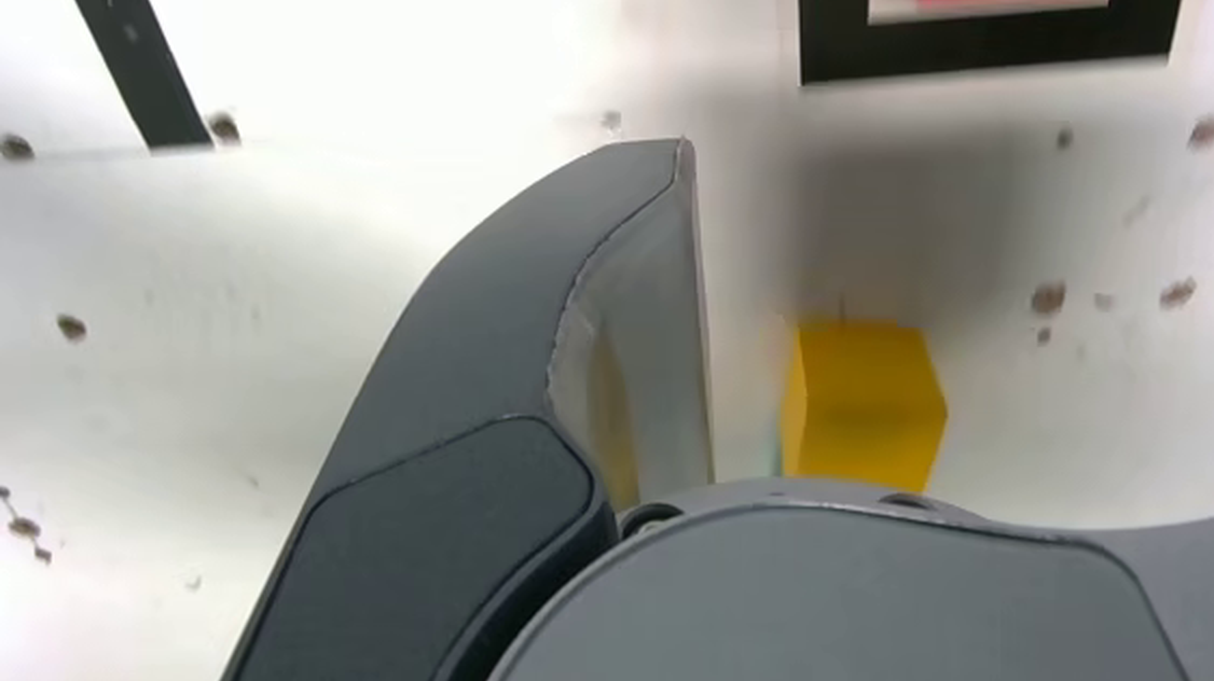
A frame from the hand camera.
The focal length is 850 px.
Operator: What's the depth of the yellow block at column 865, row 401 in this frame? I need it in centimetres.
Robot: I'd estimate 24.2 centimeters.
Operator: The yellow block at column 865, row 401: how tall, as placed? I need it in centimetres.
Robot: Its top is 3.8 centimeters up.
